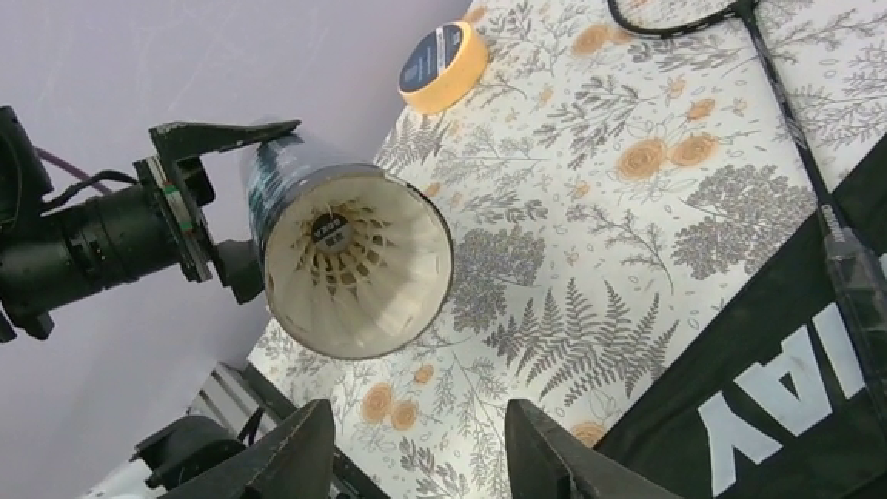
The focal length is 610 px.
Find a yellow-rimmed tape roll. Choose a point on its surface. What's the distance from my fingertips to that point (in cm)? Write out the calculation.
Where the fingertips would meet: pixel (414, 418), depth ≈ 14.9 cm
Yellow-rimmed tape roll: pixel (444, 66), depth ≈ 66.3 cm
Ahead = object depth − fingertip depth = 66.3 − 14.9 = 51.4 cm
Right of the fingertips ≈ 2.6 cm
Down from the fingertips ≈ -32.0 cm
Distance = √(ahead² + right² + down²) = √(51.4² + 2.6² + (-32.0)²) = 60.6 cm
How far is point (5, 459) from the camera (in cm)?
68.4
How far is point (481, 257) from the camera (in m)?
0.547
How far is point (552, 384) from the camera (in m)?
0.438
